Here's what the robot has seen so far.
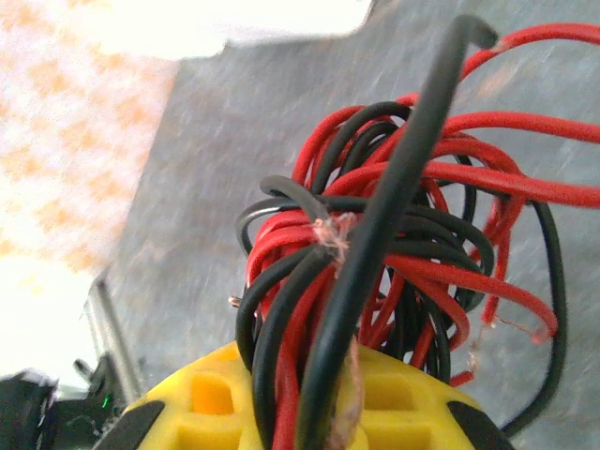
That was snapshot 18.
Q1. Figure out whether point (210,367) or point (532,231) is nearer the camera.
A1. Point (210,367)

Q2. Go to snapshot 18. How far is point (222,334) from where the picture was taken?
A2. Approximately 313 mm

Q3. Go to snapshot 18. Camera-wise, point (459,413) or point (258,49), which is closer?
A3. Point (459,413)

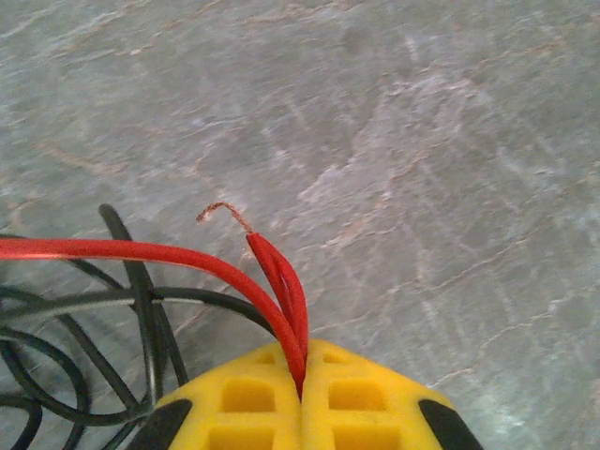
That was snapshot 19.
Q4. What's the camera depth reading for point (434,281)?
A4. Approximately 149 mm

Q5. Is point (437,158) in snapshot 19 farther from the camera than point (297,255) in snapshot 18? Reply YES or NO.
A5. YES

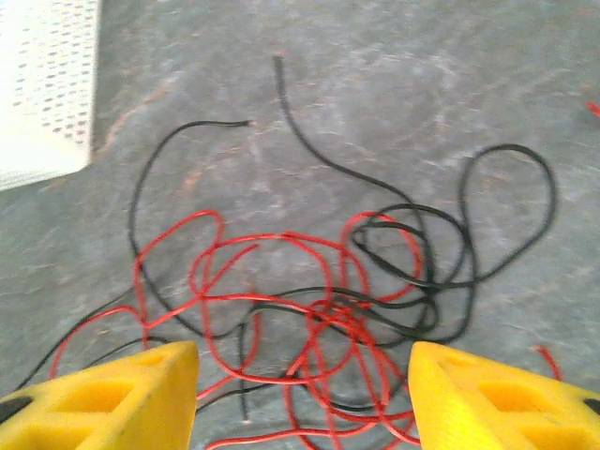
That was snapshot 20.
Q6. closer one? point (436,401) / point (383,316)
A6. Point (436,401)

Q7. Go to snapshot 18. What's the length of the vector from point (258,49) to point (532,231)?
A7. Approximately 335 mm

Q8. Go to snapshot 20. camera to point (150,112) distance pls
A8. Approximately 335 mm

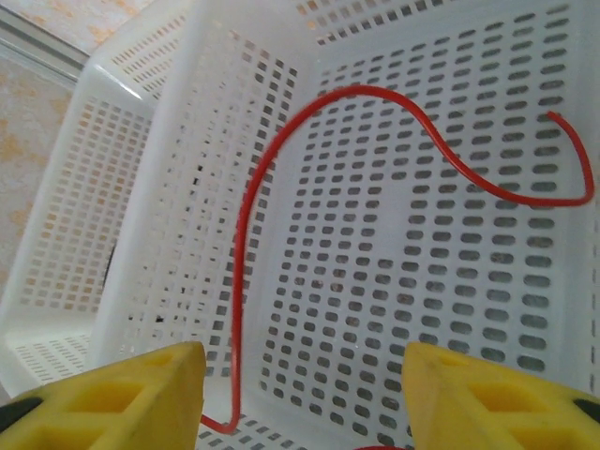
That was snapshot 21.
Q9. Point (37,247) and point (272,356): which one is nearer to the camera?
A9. Point (272,356)

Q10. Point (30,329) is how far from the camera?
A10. Approximately 379 mm

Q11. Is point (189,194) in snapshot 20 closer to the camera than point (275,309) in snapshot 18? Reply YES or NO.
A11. NO

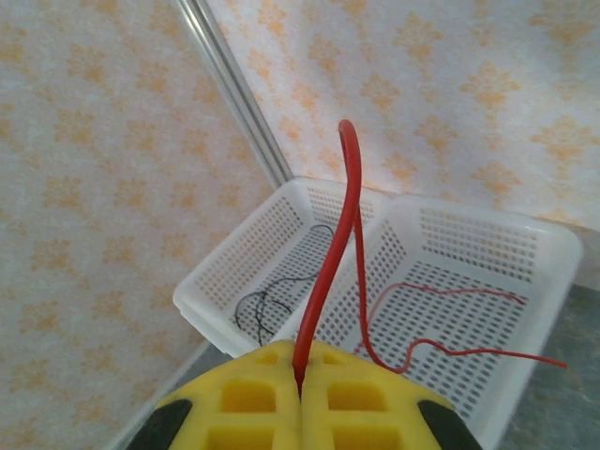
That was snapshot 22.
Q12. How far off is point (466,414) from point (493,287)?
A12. Approximately 182 mm

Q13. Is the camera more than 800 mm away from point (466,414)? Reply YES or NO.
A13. NO

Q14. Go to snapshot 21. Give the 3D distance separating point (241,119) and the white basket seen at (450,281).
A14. Approximately 182 mm

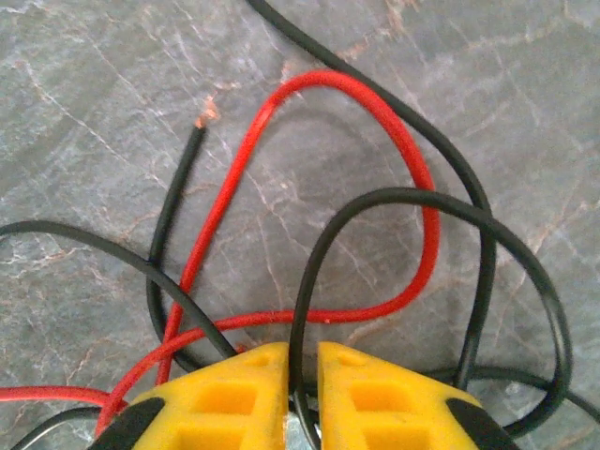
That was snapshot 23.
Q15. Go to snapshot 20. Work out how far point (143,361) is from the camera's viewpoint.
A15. Approximately 79 mm

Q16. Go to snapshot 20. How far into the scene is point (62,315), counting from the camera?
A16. Approximately 326 mm

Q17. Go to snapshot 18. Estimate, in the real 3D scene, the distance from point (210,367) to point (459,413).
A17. Approximately 47 mm

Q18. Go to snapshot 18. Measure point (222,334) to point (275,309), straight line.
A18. Approximately 272 mm

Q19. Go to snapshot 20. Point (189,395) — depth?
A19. Approximately 86 mm

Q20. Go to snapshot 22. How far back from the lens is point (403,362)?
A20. Approximately 495 mm

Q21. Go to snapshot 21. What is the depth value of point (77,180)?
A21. Approximately 423 mm

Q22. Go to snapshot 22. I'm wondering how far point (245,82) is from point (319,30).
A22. Approximately 216 mm

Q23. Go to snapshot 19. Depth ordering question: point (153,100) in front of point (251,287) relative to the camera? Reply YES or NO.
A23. NO

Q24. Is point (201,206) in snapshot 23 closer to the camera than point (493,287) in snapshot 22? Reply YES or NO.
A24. YES

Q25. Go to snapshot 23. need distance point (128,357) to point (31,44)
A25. Approximately 92 mm

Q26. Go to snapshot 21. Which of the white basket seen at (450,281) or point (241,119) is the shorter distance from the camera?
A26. The white basket seen at (450,281)

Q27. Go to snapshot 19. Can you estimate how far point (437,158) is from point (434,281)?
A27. Approximately 52 mm

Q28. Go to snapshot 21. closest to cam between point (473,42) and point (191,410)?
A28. Point (191,410)

